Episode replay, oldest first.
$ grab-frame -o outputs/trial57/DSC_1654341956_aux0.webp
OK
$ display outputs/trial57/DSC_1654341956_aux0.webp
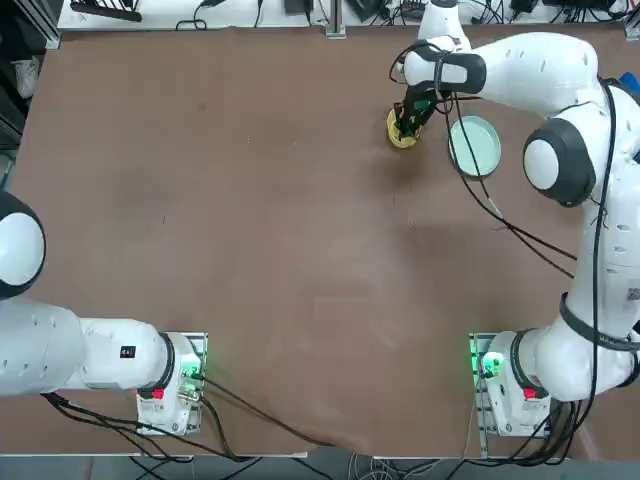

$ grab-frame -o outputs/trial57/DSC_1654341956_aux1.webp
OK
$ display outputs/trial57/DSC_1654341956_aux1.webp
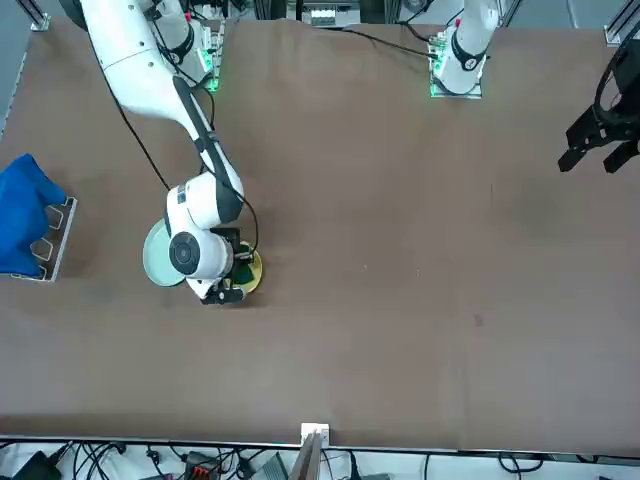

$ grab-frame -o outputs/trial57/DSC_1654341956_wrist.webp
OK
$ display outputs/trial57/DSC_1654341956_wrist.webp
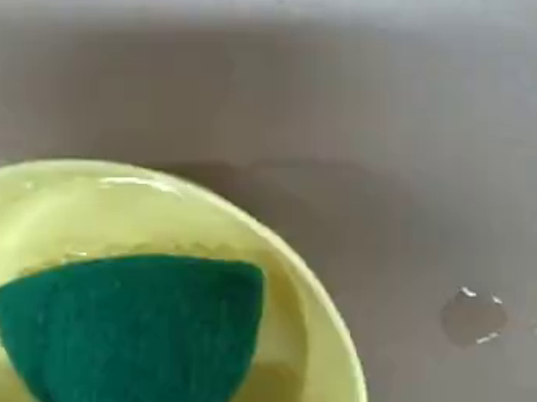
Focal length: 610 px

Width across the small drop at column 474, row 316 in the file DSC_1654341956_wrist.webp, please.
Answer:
1.8 centimeters.
